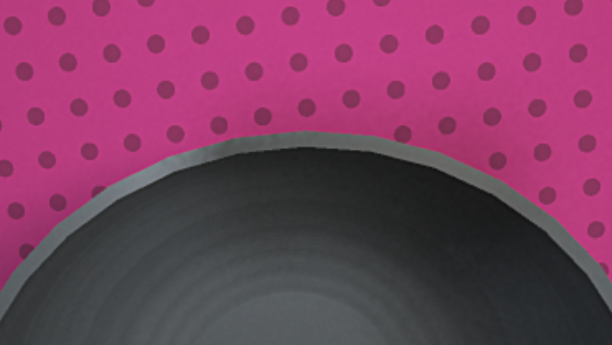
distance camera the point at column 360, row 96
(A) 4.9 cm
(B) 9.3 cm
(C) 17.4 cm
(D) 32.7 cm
C
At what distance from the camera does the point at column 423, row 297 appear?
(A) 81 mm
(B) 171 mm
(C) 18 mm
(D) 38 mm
B
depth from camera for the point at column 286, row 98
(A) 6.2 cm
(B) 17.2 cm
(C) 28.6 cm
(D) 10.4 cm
B
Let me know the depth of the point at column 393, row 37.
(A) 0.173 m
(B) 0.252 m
A
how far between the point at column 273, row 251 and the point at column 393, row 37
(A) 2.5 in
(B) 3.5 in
A
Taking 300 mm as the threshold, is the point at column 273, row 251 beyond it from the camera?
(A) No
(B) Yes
A
